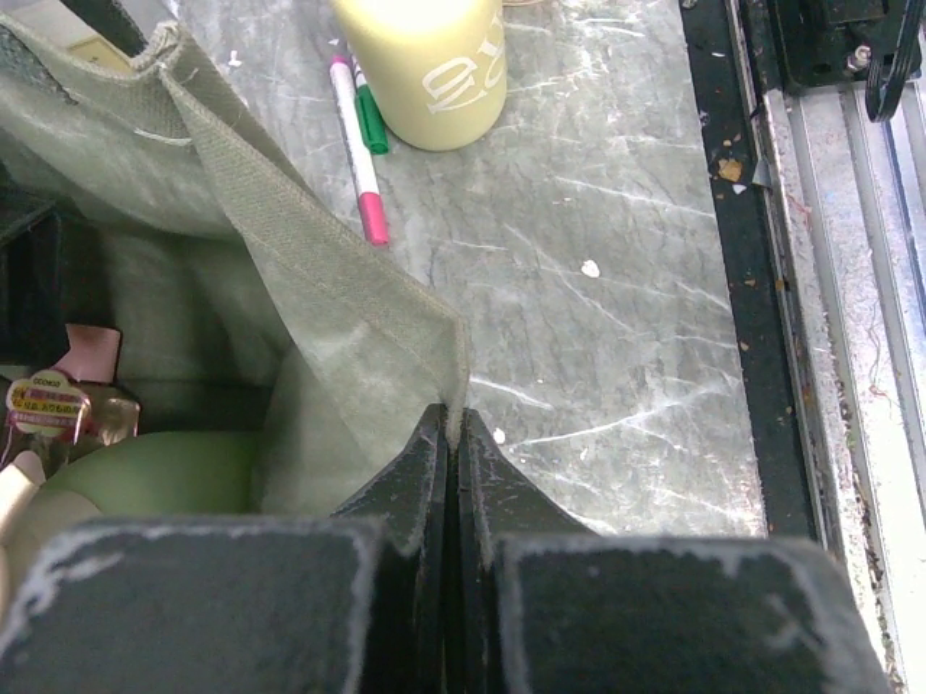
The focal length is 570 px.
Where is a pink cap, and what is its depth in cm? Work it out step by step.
Position in the image: (91, 357)
Endpoints: (84, 380), (90, 327)
Span in pixels = sqrt((90 - 84)^2 + (380 - 327)^2) = 53 px
Actual span: about 2.9 cm
Depth = focal length * actual span / span in pixels = 570 * 2.9 / 53 = 31.2 cm
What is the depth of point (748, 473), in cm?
29.6
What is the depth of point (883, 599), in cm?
28.2
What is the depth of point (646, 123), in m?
0.327
